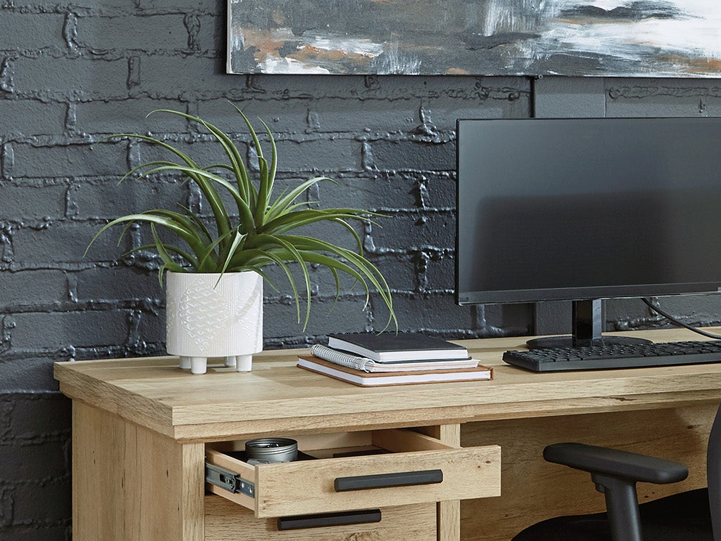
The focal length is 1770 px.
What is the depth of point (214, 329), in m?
2.727
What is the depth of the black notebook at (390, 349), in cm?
270.1
